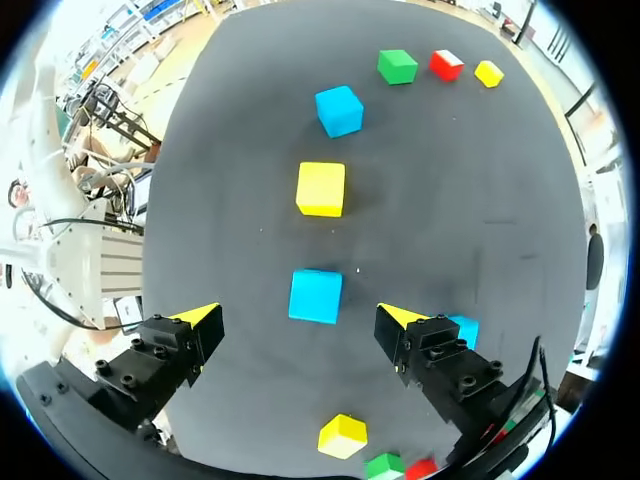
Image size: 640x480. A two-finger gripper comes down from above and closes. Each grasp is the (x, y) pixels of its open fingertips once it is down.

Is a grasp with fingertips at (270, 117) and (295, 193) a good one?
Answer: No

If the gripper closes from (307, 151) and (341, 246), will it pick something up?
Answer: Yes

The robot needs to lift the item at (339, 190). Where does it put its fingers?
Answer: [[290, 195], [358, 195]]

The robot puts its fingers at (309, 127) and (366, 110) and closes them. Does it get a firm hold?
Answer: Yes

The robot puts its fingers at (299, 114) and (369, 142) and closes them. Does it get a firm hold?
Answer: Yes

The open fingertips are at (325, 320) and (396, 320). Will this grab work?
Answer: No

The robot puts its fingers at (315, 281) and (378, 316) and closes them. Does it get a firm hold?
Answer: No

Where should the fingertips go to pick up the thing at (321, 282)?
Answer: [[282, 289], [355, 295]]

